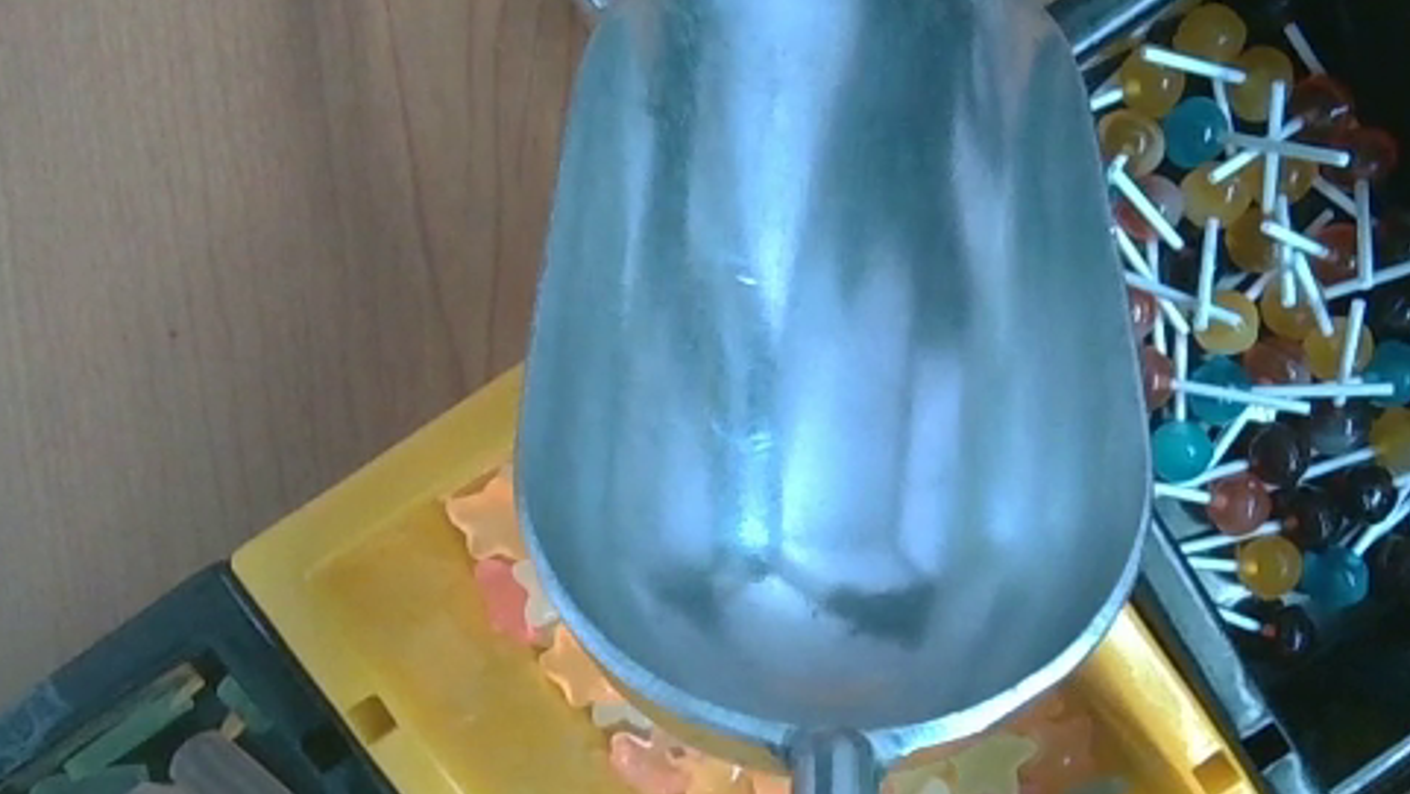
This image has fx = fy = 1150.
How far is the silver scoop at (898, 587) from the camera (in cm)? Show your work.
Actual size ~ 5.1 cm
Opposite edges: (546, 587), (1127, 587)
Size in pixels = 1127 - 546 = 581 px
Depth = focal length * actual size / size in pixels = 1150 * 5.1 / 581 = 10.1 cm
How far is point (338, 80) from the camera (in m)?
0.247
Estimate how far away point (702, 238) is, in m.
0.117
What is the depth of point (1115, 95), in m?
0.244
